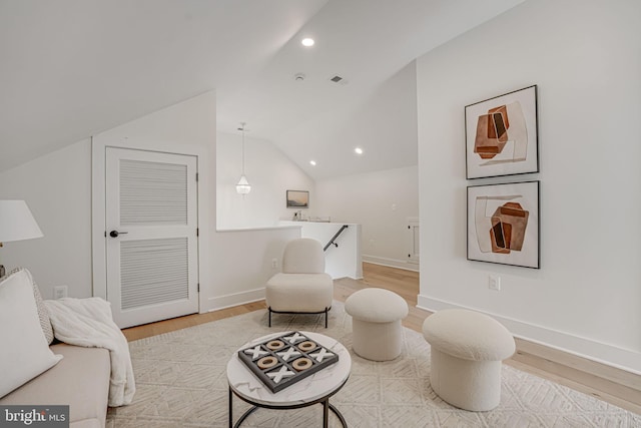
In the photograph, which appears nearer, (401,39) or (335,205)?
(401,39)

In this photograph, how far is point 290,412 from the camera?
5.51 ft

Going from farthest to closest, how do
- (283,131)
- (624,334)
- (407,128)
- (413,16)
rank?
(283,131)
(407,128)
(413,16)
(624,334)

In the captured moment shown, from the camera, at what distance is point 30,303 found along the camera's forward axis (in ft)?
4.49

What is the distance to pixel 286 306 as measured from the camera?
2.86m

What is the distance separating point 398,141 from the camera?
17.0 feet

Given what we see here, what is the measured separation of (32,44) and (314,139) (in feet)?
17.6

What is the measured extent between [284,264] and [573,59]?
3144 mm

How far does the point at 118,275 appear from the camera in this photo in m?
2.88

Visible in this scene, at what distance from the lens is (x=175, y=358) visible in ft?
7.50

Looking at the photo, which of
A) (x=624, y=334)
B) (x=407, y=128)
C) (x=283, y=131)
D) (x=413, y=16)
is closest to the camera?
(x=624, y=334)

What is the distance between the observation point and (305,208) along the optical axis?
7.76m

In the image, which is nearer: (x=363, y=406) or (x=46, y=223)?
(x=363, y=406)

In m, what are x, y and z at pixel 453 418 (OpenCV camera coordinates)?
(0.74, 1.14, 1.61)

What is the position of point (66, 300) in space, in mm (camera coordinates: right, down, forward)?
(-1616, 548, 1849)

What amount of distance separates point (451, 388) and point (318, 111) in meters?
4.47

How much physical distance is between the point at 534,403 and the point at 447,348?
0.64 meters

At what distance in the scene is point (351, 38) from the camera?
2834mm

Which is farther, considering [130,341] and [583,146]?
[130,341]

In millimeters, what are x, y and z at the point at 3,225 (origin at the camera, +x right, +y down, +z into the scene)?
(-1648, 57, 1510)

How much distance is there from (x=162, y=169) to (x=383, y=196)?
4.36 meters

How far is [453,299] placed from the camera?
3.06 m

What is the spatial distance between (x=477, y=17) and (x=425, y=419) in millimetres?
3226
